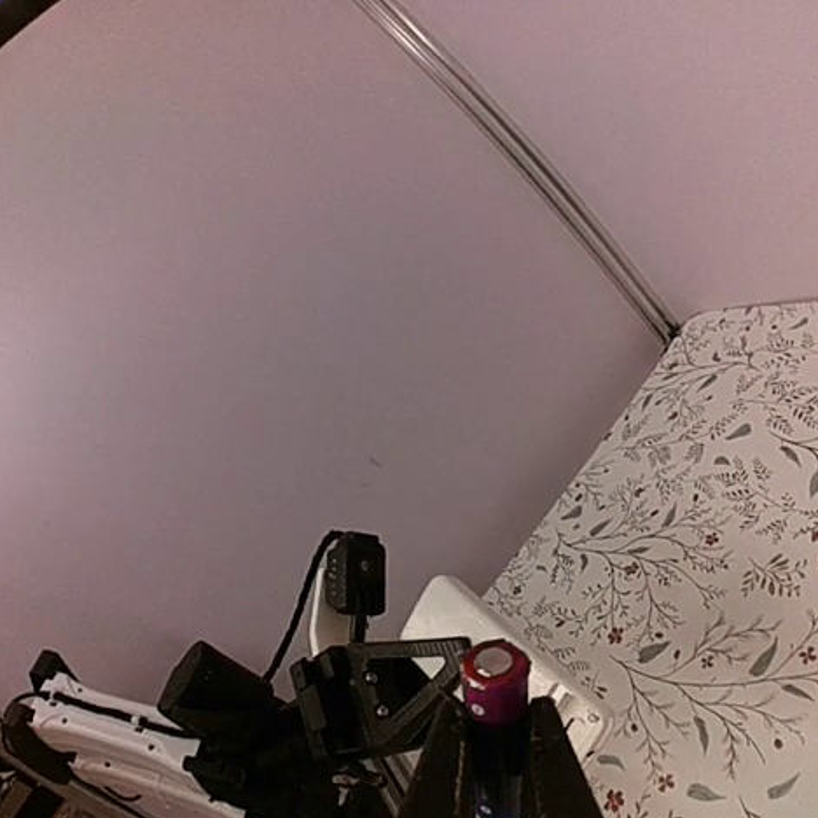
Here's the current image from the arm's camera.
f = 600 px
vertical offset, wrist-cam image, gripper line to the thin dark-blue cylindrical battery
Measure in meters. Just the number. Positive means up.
+0.019
